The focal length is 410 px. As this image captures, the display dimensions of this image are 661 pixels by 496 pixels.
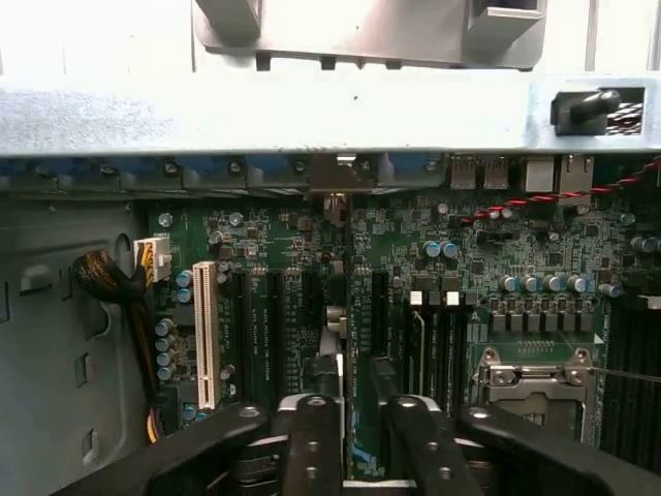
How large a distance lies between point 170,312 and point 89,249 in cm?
6.6

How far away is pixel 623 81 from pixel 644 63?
0.218 meters

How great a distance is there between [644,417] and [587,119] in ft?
0.823

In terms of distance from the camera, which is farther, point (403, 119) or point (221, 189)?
point (221, 189)

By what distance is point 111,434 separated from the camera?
210 mm

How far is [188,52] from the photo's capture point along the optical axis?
0.242 m

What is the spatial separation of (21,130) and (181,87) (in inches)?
1.41

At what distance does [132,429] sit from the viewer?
23.2 cm

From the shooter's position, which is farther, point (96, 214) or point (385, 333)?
point (385, 333)

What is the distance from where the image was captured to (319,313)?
24.2 centimetres

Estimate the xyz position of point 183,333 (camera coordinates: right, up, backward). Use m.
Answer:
(-0.088, -0.048, -0.244)

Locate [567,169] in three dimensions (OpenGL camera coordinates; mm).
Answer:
(121, 42, -204)

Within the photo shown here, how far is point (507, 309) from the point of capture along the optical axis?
9.50 inches

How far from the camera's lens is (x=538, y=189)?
20.7cm

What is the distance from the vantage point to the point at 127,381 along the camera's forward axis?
0.745ft

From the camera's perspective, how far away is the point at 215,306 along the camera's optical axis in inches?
9.34

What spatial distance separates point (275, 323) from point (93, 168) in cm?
14.1

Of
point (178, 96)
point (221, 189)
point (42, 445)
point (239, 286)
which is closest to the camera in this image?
point (178, 96)

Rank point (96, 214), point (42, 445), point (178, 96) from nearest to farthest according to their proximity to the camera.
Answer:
point (178, 96)
point (42, 445)
point (96, 214)

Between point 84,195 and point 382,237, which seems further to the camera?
point 382,237

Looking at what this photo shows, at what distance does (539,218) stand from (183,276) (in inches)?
8.26

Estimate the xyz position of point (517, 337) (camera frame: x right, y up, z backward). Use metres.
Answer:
(0.114, -0.051, -0.243)

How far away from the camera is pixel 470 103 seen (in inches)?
3.37
